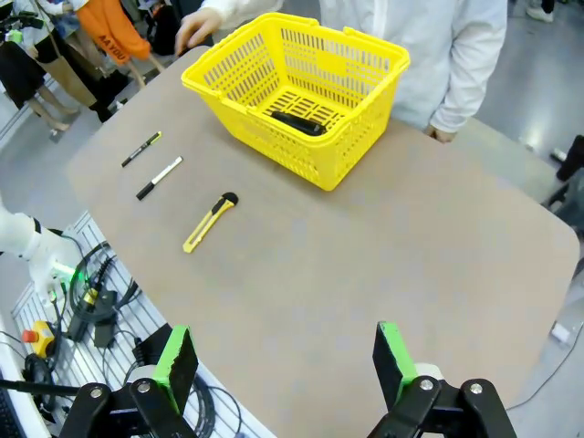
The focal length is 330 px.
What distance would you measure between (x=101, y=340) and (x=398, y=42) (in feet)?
3.259

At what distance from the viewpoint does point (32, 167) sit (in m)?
2.489

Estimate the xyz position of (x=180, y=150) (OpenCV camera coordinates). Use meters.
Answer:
(-0.262, -0.180, 0.734)

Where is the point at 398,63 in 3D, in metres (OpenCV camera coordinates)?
(0.165, -0.254, 0.456)

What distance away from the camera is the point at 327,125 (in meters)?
0.668

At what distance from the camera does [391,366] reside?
11.1 centimetres

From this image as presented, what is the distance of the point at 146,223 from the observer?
65.9 cm

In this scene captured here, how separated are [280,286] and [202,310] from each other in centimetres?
14.5

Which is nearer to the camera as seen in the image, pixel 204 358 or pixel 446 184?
pixel 204 358

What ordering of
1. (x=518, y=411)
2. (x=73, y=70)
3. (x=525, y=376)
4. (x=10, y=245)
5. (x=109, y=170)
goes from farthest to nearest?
(x=73, y=70)
(x=518, y=411)
(x=109, y=170)
(x=10, y=245)
(x=525, y=376)

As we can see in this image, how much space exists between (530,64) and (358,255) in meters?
2.544

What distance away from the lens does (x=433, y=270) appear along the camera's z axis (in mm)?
498

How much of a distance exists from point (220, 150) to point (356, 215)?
1.104 feet

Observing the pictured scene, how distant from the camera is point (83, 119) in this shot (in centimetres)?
258.5

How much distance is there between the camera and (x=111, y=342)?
0.708 metres

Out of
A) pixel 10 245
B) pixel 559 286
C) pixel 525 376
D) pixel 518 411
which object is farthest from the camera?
pixel 518 411

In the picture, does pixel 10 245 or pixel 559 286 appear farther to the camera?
pixel 10 245

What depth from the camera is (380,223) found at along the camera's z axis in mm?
554

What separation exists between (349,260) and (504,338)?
288 mm

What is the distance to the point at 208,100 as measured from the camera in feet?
1.869

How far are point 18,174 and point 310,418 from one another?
3.587 metres

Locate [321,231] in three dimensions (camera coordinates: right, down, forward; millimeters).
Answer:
(51, 8, 569)

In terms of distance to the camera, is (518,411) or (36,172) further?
(36,172)
